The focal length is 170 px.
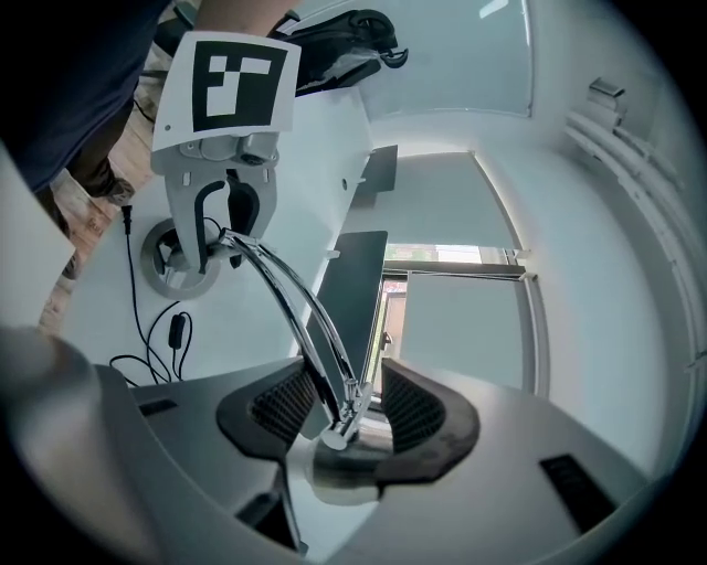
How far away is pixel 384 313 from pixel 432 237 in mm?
577

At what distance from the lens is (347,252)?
27.97 inches

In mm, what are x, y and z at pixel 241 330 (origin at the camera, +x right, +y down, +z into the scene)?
(-272, 126, 357)

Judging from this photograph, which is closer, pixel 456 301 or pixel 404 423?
pixel 404 423

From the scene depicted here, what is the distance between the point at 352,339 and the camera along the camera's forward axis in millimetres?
516

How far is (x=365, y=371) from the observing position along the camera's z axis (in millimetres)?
491

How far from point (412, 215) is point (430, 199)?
210 mm

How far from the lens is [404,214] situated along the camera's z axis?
3.281 feet

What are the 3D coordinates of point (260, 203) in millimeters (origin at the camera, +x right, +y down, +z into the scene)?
(-92, -76, 146)

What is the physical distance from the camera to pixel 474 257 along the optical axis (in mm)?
792

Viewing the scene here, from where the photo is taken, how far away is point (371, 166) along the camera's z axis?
3.602 feet

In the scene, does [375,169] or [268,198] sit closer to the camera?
[268,198]

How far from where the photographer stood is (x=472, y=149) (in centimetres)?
119.5

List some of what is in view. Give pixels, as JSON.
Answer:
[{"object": "inline switch", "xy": [171, 331]}]

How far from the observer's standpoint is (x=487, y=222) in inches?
31.34

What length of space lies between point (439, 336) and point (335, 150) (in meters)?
1.030

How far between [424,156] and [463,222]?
3.277ft

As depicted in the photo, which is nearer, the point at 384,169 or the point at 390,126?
the point at 384,169
